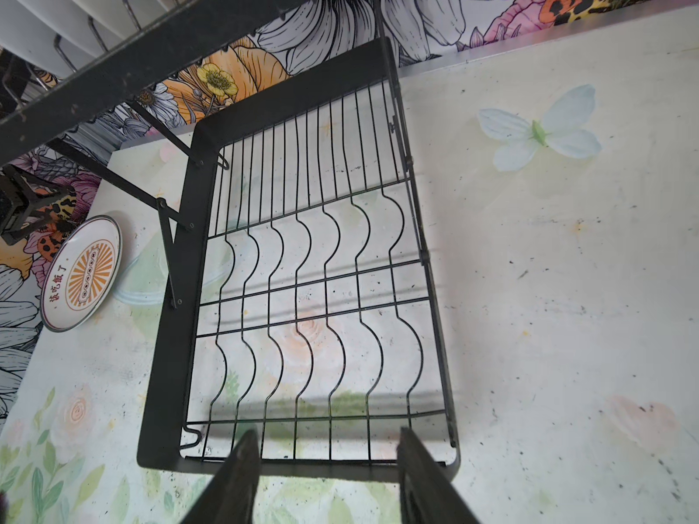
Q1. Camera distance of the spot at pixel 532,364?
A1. approximately 0.251m

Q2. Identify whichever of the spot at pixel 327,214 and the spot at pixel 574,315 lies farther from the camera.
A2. the spot at pixel 327,214

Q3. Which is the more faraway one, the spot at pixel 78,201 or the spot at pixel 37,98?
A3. the spot at pixel 78,201

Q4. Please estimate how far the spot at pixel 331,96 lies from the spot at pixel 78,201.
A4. approximately 0.602m

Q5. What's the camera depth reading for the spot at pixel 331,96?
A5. approximately 0.398m

